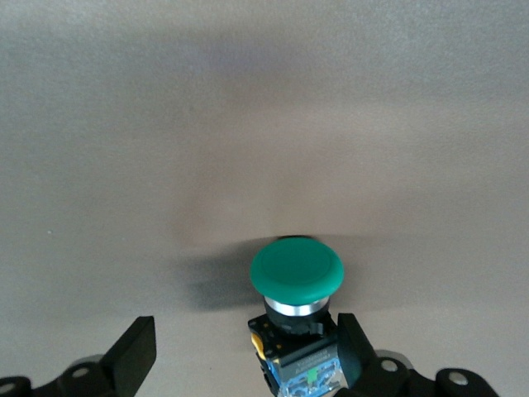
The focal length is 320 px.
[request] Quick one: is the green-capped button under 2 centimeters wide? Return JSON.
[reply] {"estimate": false}
